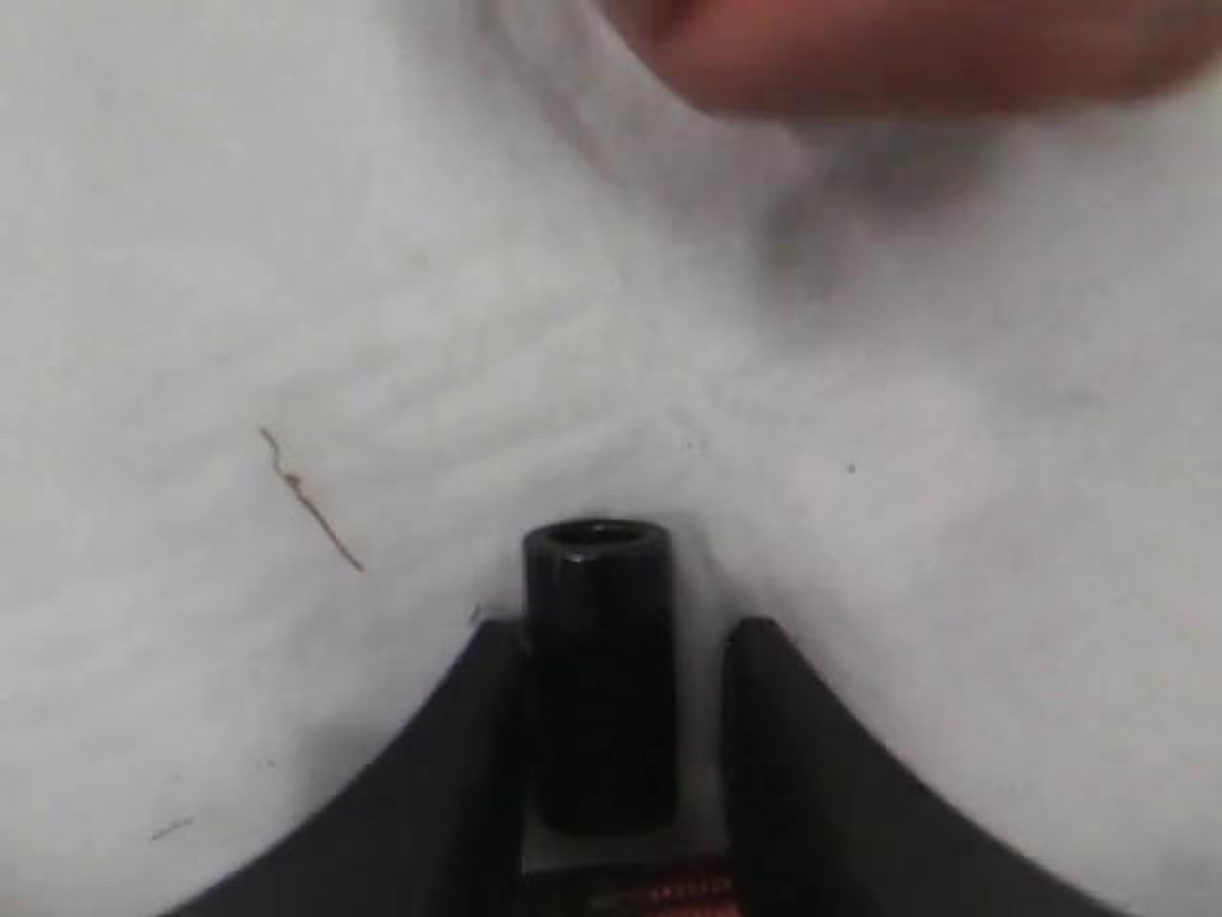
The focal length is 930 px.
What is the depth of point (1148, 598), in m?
0.115
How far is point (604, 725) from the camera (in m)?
0.104
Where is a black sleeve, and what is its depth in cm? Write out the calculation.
Position in the image: (600, 669)
Edge pixels: (598, 518), (606, 837)
Span in pixels = sqrt((606 - 598)**2 + (837 - 518)**2) = 319 px
Real span ~ 3.5 cm
Depth = focal length * real span / span in pixels = 930 * 3.5 / 319 = 10.2 cm
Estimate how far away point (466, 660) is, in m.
0.097
